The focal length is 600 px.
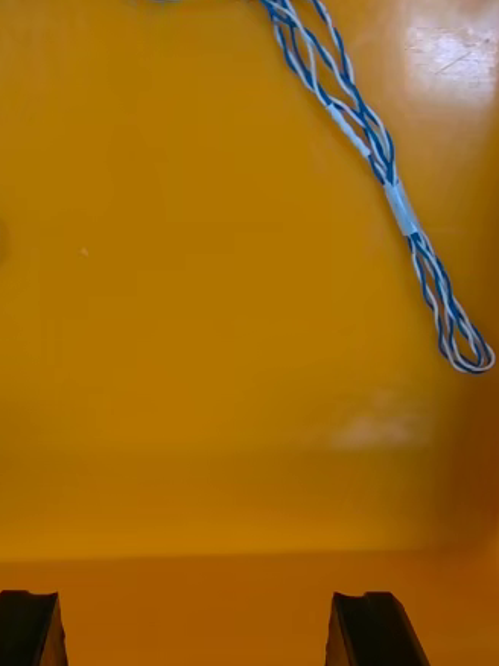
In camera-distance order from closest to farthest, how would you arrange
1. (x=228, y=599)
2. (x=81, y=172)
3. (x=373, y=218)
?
(x=81, y=172) → (x=373, y=218) → (x=228, y=599)

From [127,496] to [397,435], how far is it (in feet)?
0.347

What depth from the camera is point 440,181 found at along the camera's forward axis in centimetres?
20.4

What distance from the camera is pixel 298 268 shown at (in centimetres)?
20.6

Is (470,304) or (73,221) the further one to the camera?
(470,304)

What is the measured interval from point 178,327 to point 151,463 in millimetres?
54

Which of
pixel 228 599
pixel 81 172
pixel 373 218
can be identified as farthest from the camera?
pixel 228 599

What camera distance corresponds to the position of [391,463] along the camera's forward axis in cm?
24.0

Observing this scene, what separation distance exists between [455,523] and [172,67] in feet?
0.679

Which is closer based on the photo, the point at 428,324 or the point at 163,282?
the point at 163,282

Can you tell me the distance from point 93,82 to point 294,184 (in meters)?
0.070

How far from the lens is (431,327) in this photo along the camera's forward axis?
0.730 ft

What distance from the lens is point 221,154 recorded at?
0.620 ft

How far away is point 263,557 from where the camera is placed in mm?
246

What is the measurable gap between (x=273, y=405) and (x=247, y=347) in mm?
25

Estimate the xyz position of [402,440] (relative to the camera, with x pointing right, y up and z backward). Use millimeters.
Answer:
(58, -41, -237)

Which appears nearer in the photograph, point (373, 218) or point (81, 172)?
point (81, 172)

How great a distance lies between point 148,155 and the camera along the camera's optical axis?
7.30 inches

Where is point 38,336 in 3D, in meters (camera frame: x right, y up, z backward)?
(-0.072, -0.001, -0.199)

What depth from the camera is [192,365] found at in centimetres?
21.2

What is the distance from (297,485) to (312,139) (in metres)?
0.129

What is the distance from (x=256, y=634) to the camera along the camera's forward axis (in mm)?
213

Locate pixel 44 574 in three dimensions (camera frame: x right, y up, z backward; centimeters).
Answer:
(-7.9, -9.3, -22.7)
